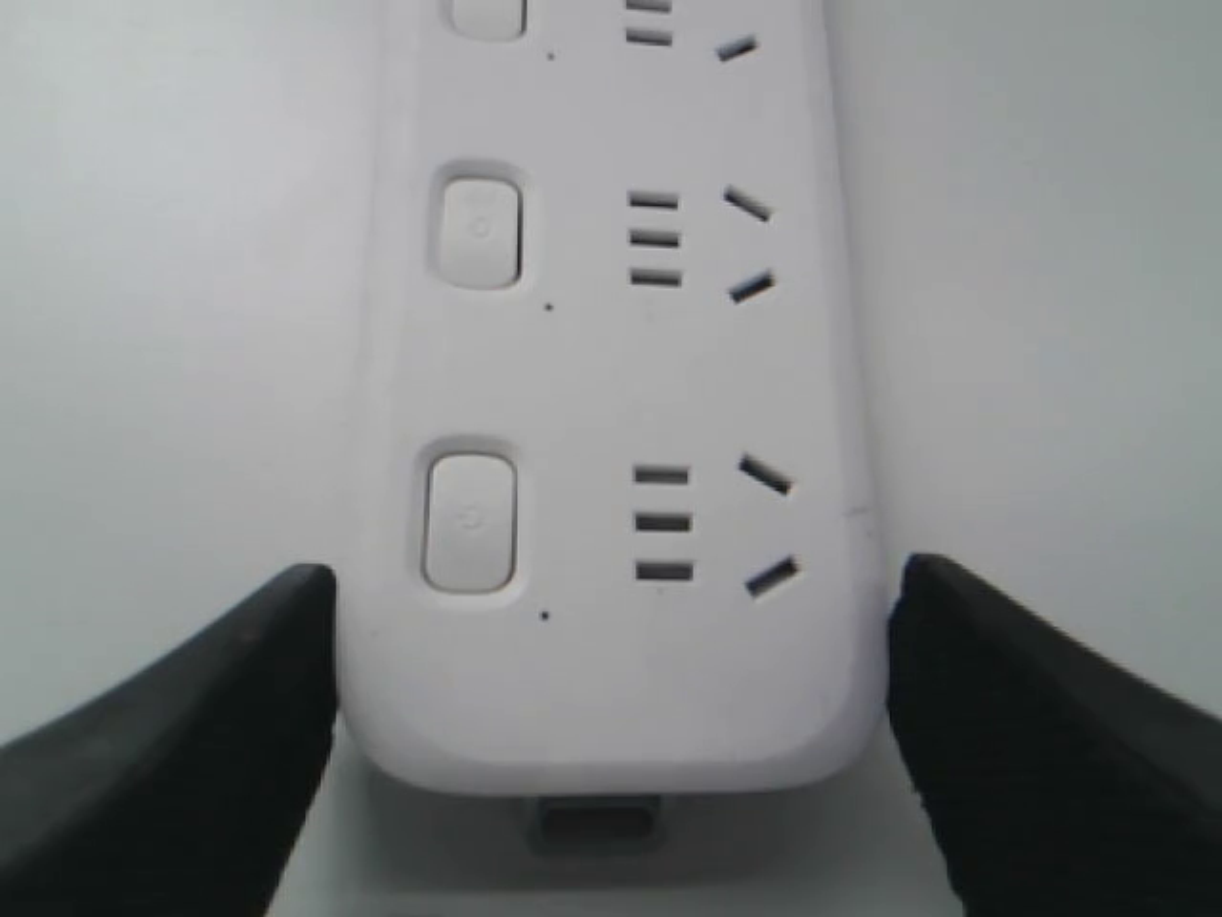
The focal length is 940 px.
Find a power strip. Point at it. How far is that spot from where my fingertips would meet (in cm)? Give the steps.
Where the fingertips would meet: pixel (620, 666), depth ≈ 12.0 cm
Power strip: pixel (613, 577), depth ≈ 11.8 cm
Forward = object depth - fingertip depth = 11.8 - 12.0 = -0.2 cm
Right of the fingertips ≈ -0.1 cm
Down from the fingertips ≈ -1.1 cm
Straight-line distance = √(forward² + right² + down²) = √((-0.2)² + (-0.1)² + (-1.1)²) = 1.1 cm
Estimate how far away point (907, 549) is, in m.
0.157
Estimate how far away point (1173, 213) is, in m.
0.188
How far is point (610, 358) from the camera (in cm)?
12.8
